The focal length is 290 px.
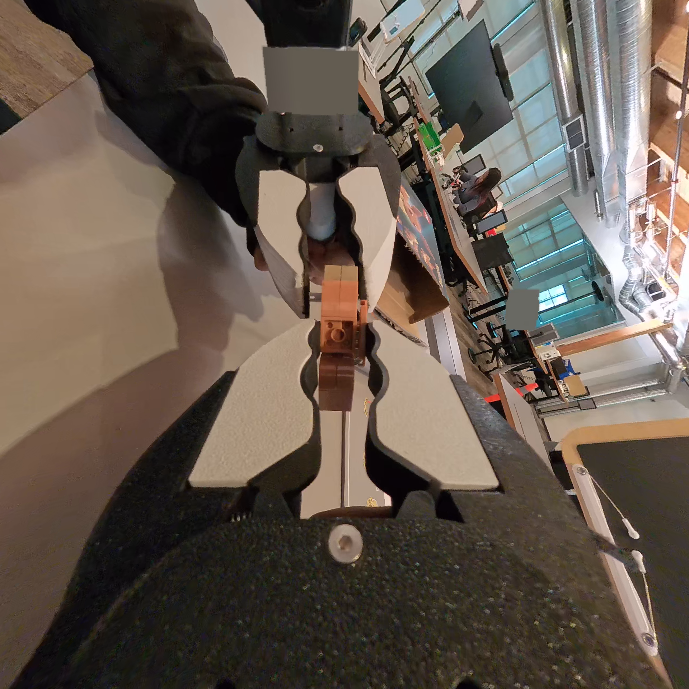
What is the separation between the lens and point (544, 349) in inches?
157.69

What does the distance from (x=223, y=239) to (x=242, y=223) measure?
0.023 m

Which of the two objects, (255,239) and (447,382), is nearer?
(447,382)

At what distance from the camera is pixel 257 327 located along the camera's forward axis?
0.868 ft

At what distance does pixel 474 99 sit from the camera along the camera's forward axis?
4107 millimetres

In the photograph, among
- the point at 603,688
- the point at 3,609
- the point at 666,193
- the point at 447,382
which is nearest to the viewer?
the point at 603,688

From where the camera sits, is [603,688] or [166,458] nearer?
[603,688]

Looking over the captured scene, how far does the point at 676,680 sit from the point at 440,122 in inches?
223.23

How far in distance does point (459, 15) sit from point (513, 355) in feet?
15.826

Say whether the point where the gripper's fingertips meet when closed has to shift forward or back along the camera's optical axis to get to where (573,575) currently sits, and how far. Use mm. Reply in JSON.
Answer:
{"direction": "back", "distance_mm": 94}

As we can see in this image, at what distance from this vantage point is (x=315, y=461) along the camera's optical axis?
7.8cm

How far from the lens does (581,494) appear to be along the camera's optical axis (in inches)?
17.64

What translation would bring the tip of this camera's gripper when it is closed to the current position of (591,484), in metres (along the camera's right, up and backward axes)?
(0.379, -0.224, -0.299)

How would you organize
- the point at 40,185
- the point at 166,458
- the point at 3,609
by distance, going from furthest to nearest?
the point at 40,185, the point at 3,609, the point at 166,458

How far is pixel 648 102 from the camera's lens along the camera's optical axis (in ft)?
12.428

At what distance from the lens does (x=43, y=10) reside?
0.207 meters

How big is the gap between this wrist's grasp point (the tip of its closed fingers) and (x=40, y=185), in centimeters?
20.5

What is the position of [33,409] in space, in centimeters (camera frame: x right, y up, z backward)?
(-15.0, -3.1, -14.0)

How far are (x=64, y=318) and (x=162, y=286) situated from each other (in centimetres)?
6.2

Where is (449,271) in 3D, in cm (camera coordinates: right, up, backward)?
(100.4, 70.0, -275.7)

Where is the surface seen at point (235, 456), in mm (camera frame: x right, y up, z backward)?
(-26, -26, -68)

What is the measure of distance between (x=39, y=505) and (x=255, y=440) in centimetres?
13.9

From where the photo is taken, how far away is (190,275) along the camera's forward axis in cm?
23.1

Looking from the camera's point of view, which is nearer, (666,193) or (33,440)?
(33,440)

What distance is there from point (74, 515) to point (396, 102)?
5.316 meters

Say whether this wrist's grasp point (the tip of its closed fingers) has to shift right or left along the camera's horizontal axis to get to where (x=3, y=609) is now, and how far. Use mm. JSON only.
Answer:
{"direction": "left", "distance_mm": 135}

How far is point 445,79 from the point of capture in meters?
4.074
